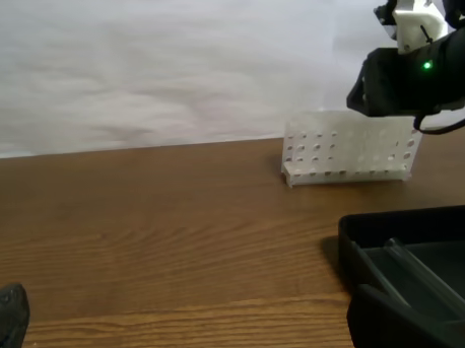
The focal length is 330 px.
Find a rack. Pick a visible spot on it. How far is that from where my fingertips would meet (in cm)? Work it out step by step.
Where the fingertips would meet: pixel (187, 304), depth ≈ 9.7 cm
Rack: pixel (350, 152), depth ≈ 45.7 cm
Ahead = object depth - fingertip depth = 45.7 - 9.7 = 36.0 cm
Right of the fingertips ≈ 22.9 cm
Down from the fingertips ≈ -7.9 cm
Straight-line distance = sqrt(ahead^2 + right^2 + down^2) = sqrt(36.0^2 + 22.9^2 + (-7.9)^2) = 43.4 cm
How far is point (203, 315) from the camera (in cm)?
30.1
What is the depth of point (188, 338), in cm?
28.2
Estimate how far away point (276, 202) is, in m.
0.453
